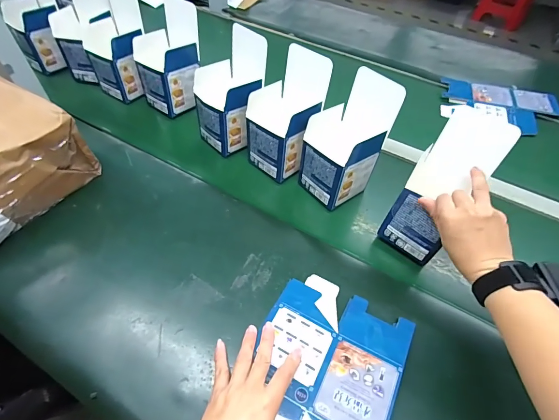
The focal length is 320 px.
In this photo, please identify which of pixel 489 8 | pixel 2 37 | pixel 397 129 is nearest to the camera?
pixel 2 37

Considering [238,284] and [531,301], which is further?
[238,284]

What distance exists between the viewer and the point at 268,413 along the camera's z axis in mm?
297

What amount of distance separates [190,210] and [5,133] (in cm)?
25.4

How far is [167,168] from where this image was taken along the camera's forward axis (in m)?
0.551

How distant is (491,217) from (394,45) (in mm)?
658

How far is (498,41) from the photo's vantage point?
6.879 ft

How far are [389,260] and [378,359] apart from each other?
0.523 ft

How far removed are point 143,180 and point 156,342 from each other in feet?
0.859

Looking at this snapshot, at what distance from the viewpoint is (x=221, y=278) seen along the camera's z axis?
1.425 ft

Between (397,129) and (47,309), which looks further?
(397,129)

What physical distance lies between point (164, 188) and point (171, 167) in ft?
0.167

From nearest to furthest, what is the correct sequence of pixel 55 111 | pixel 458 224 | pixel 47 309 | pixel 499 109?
pixel 458 224
pixel 47 309
pixel 55 111
pixel 499 109

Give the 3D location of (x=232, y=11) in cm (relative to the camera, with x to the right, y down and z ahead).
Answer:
(-13.1, -55.3, 90.4)

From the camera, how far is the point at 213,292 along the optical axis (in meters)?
0.424

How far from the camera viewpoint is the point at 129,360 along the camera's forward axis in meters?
0.370

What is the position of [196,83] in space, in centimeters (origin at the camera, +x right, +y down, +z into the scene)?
(-13.8, -20.9, 53.8)

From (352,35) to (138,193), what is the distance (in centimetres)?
70.6

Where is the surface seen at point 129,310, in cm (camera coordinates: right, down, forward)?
(-18.5, 12.4, 40.2)

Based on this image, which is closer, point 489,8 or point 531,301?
point 531,301

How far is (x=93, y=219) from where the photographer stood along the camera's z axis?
0.479 m

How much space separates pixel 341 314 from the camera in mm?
408

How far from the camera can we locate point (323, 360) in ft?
1.230
